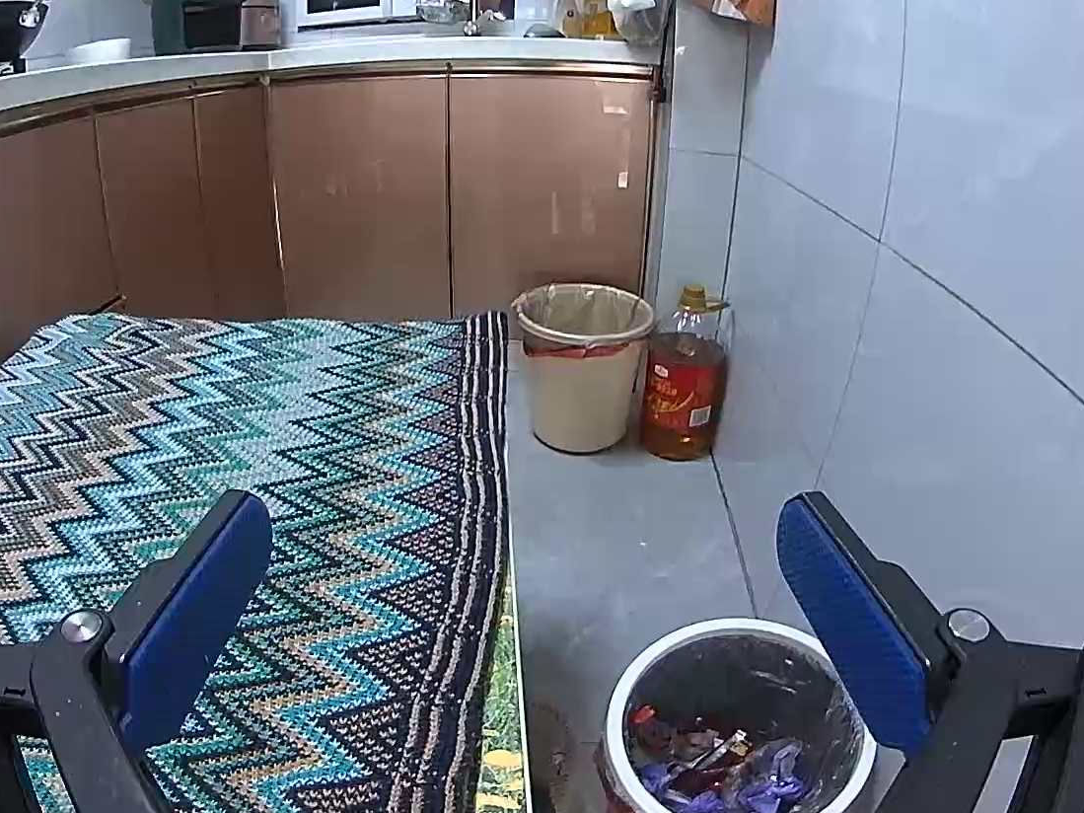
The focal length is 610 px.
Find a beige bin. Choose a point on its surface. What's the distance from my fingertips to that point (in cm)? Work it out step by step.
Where the fingertips would meet: pixel (530, 492), depth ≈ 12.9 cm
Beige bin: pixel (581, 366), depth ≈ 112.6 cm
Ahead = object depth - fingertip depth = 112.6 - 12.9 = 99.7 cm
Right of the fingertips ≈ 10.2 cm
Down from the fingertips ≈ 4.2 cm
Straight-line distance = √(ahead² + right² + down²) = √(99.7² + 10.2² + 4.2²) = 100.3 cm
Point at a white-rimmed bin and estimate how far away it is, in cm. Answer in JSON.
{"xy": [736, 742], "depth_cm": 50.7}
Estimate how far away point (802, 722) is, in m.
0.477
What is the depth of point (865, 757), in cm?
36.3
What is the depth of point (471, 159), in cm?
132.3
